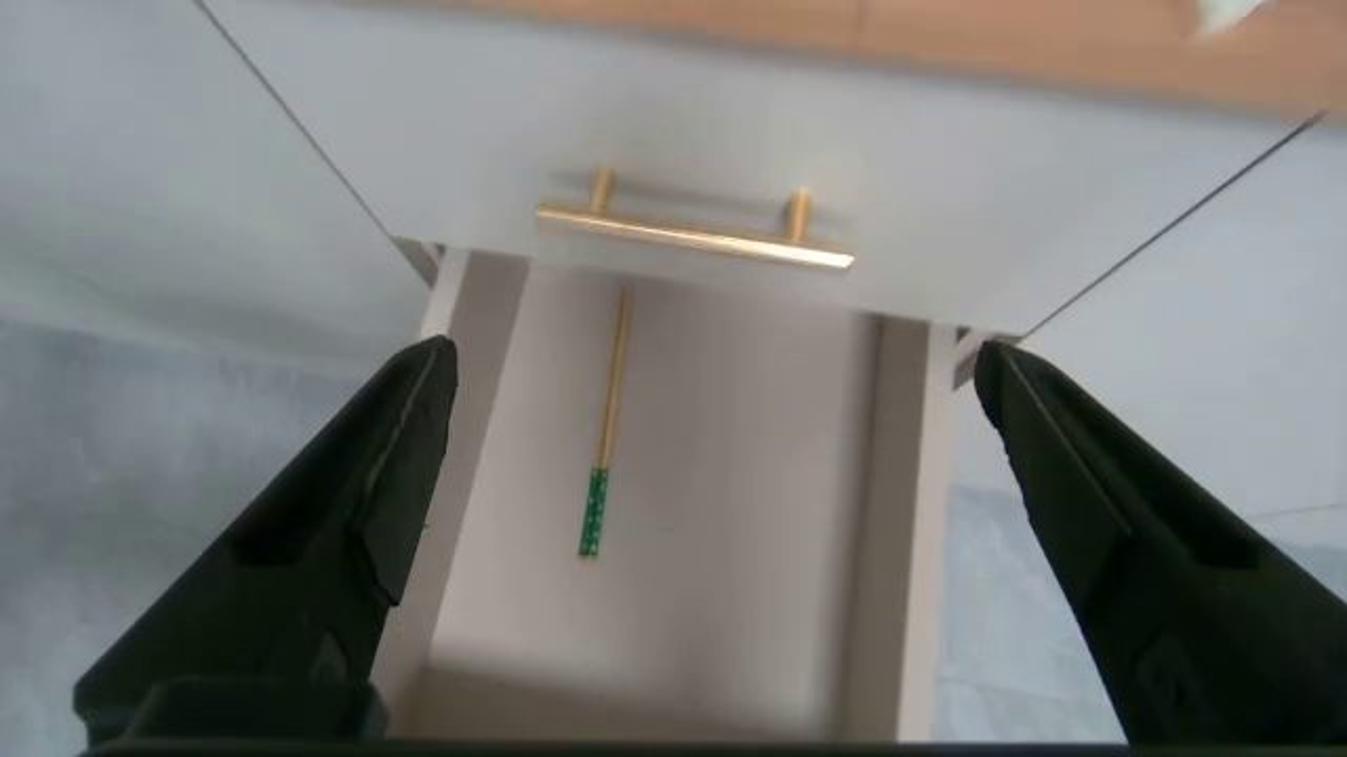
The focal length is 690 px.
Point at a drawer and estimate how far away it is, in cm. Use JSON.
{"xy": [994, 188], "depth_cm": 25.5}
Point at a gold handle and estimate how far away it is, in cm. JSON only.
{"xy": [788, 249], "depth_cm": 29.5}
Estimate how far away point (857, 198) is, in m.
0.276
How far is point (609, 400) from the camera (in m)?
0.548
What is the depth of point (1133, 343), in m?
0.366
